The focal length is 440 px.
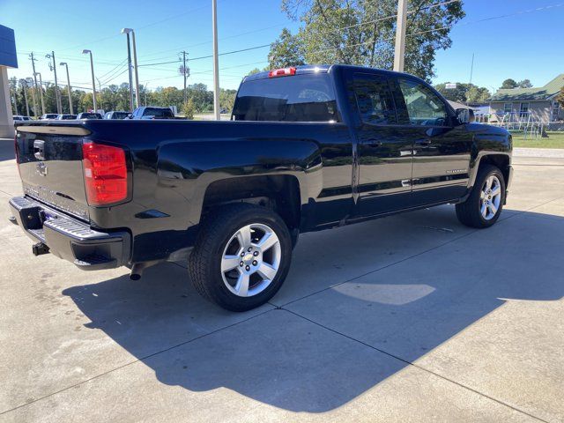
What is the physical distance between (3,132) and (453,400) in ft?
118

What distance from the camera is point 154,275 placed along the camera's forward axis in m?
4.44

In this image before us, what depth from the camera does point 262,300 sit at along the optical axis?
3.66 m

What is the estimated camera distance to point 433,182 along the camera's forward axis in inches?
205

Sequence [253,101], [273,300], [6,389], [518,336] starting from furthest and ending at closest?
[253,101]
[273,300]
[518,336]
[6,389]

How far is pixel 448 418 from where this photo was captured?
7.61 feet

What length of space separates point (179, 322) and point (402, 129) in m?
2.97

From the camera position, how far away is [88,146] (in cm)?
277

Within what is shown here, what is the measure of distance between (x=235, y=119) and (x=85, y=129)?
9.48 ft

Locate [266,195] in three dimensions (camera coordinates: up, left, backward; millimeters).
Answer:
(143, 135, -3855)

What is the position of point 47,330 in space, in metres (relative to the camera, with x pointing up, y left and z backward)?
(-0.89, 1.76, -3.30)

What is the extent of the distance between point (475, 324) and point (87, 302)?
10.5ft

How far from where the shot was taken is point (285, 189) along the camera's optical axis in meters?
3.89

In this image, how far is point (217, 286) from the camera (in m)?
3.34

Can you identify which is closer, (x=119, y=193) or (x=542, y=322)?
(x=119, y=193)

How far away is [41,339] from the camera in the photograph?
315 cm

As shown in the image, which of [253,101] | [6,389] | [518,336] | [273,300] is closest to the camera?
[6,389]

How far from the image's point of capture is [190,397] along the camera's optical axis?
98.7 inches

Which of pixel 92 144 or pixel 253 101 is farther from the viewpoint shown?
pixel 253 101

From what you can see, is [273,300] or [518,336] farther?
[273,300]

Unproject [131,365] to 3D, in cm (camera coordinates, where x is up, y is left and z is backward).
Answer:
(-99, 97, -284)

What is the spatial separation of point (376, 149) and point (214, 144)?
186 centimetres

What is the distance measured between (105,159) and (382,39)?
2659 centimetres
